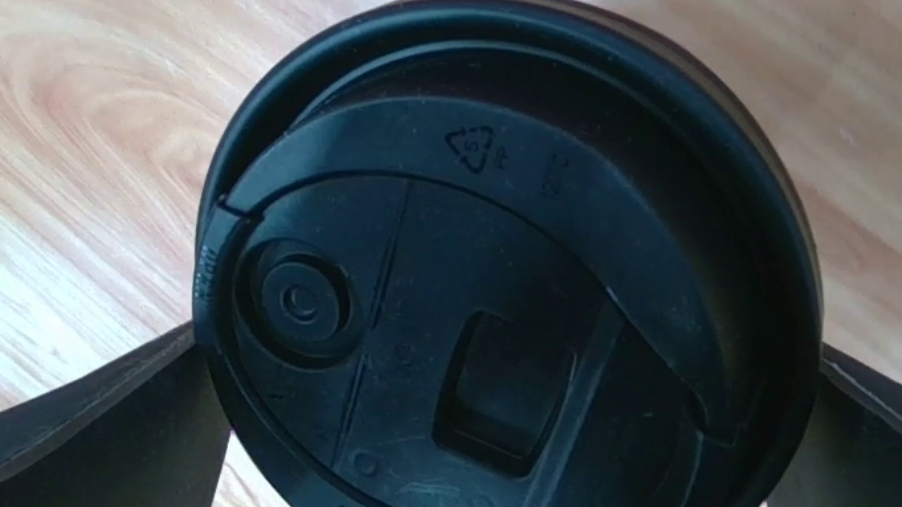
Input: what depth is the takeout coffee at pixel <509, 301> at
(A) 104 millimetres (B) 48 millimetres
Output: A
